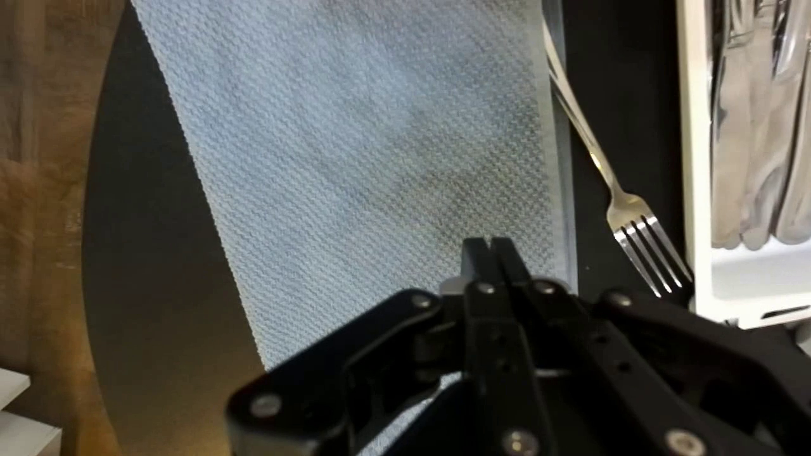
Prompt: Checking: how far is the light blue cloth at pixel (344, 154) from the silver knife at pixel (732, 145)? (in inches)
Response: 8

